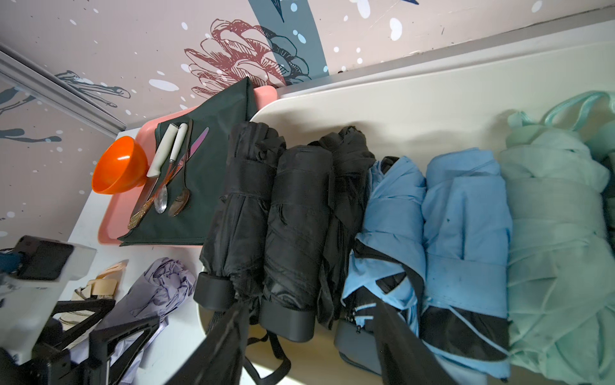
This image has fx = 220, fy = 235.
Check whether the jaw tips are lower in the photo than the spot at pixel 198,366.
No.
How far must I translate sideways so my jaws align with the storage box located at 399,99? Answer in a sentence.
Lining my fingers up with the storage box located at 399,99 takes a sideways move of 9.5 cm right.
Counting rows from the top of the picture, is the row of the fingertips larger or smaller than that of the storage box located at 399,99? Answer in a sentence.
The row number is larger for the fingertips.
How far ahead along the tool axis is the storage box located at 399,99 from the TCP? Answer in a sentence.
The storage box located at 399,99 lies ahead of the gripper tips, along the gripper axis, by 18.4 cm.
